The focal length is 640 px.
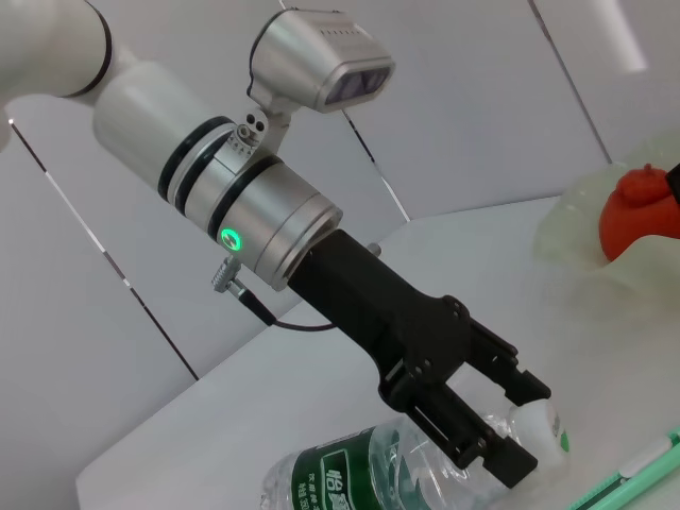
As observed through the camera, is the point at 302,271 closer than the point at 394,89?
Yes

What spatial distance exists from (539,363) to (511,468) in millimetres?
155

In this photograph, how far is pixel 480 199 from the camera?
0.851 m

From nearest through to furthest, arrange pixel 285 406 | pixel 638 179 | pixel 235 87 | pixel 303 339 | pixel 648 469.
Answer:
1. pixel 648 469
2. pixel 638 179
3. pixel 285 406
4. pixel 303 339
5. pixel 235 87

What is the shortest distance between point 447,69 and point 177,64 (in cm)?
37.5

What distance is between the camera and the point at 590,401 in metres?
0.381

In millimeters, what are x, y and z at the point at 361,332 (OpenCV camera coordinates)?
(7, 38, 325)

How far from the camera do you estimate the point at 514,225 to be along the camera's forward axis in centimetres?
73.0

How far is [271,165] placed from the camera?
1.105ft

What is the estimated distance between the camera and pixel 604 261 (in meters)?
0.498

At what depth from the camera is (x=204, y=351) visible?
930mm

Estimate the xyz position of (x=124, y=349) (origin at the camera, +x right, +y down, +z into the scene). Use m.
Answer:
(-0.304, 0.126, 0.884)

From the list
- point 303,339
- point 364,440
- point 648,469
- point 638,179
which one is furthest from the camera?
point 303,339

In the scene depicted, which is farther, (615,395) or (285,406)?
(285,406)

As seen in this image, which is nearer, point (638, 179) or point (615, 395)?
point (615, 395)

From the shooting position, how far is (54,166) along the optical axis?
0.839 m

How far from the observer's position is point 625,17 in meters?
0.551

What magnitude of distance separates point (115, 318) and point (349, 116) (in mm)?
446

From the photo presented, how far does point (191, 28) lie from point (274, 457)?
0.613m

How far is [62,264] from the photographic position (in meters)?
0.849

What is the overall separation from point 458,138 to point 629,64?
263 millimetres

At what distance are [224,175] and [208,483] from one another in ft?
1.135

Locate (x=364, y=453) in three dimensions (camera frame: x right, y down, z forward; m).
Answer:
(0.009, 0.106, 0.347)
